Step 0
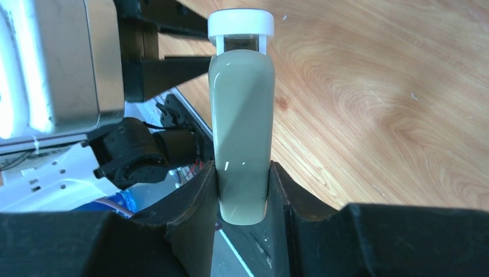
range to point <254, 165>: 126 millimeters
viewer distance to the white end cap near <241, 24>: 105 millimeters
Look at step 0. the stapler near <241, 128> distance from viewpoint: 119 millimeters
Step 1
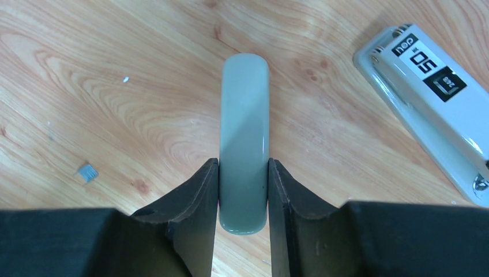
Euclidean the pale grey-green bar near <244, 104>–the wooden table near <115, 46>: 119 millimeters
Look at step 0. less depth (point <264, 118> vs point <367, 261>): Point <367, 261>
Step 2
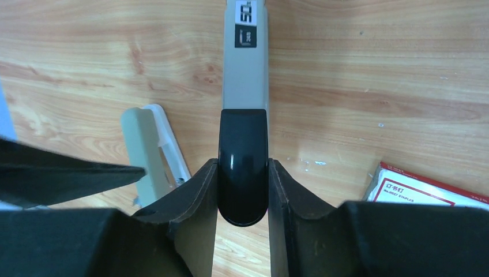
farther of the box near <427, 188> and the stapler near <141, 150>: The stapler
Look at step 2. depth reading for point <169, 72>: 245 millimeters
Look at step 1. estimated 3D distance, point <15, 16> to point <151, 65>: 111 millimeters
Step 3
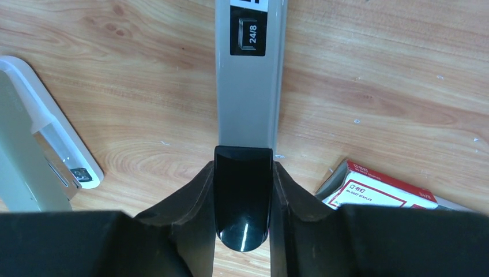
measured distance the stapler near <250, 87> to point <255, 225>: 68 millimeters
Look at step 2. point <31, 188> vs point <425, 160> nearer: Point <31, 188>
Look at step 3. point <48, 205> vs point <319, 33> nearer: Point <319, 33>
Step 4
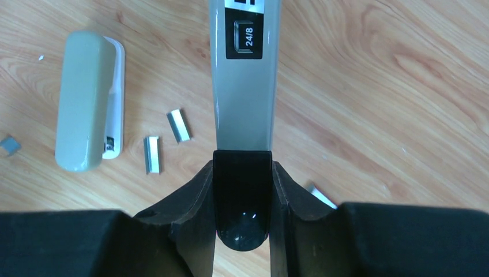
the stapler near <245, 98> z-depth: 102 millimeters
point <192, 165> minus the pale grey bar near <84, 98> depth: 61 millimeters
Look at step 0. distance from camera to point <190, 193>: 93 millimeters
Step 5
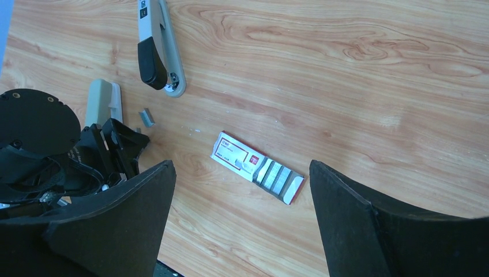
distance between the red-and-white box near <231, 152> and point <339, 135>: 134 millimeters
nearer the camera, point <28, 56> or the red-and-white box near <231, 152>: The red-and-white box near <231, 152>
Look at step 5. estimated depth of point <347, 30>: 284 millimeters
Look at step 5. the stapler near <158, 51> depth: 327 millimeters
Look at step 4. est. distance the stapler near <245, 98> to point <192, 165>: 152 millimeters
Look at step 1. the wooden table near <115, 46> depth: 186 millimeters
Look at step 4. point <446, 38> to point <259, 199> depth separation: 89 millimeters
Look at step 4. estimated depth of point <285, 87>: 218 millimeters
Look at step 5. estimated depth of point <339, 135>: 286 millimeters
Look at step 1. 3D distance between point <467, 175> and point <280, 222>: 167 millimeters
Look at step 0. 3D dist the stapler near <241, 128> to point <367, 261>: 91 millimeters
